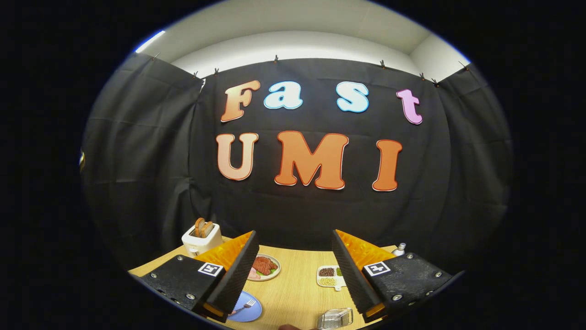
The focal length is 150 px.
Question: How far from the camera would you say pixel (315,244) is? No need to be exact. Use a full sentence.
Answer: Relative to the camera, pixel (315,244) sits at a depth of 75 centimetres.

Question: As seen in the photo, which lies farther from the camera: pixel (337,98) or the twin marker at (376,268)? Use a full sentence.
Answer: Of pixel (337,98) and the twin marker at (376,268), the one farther from the camera is pixel (337,98).

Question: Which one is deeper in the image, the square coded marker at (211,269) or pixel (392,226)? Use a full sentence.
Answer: As for pixel (392,226) and the square coded marker at (211,269), the farther away is pixel (392,226).

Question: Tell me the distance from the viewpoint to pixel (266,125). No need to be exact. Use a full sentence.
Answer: The distance between the lens and pixel (266,125) is 77 centimetres.

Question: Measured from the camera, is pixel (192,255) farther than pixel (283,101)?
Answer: No

